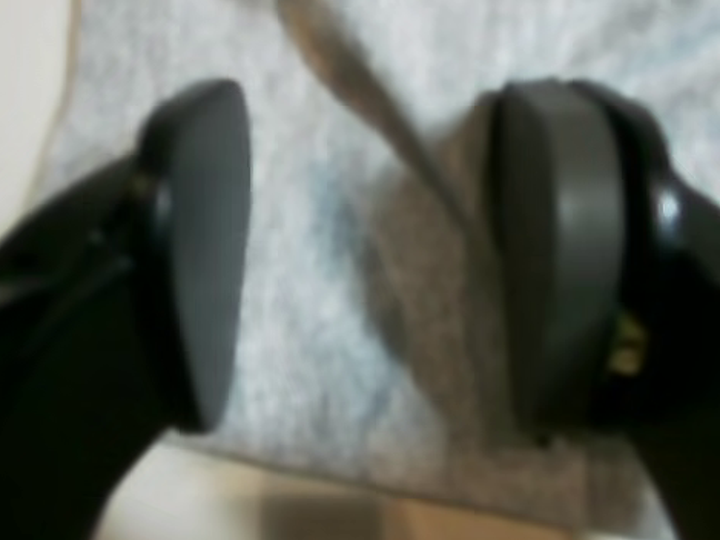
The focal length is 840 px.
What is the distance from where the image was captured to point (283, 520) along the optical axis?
13.3cm

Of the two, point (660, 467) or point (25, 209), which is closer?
point (660, 467)

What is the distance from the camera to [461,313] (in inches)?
4.84

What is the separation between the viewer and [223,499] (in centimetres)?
13.7

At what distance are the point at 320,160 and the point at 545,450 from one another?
0.054 metres

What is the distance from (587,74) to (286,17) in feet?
0.165

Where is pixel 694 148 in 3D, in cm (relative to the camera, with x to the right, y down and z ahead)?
(4.6, -1.7, 11.2)

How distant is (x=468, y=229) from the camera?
4.84 inches

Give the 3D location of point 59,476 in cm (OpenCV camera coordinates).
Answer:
(-2.8, 1.9, 8.2)

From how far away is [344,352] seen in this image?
5.00 inches

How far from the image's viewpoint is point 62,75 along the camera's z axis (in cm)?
15.1

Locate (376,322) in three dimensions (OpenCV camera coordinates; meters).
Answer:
(0.003, 0.008, 0.126)

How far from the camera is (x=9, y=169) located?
15.4 cm

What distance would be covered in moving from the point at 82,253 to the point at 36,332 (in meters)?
0.012

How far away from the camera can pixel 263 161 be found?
0.439 ft

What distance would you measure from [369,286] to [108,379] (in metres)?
0.048

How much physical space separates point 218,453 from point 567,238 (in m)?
0.073

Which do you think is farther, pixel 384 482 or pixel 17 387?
pixel 384 482

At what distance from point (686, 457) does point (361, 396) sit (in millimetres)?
51

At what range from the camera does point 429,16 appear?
0.409ft
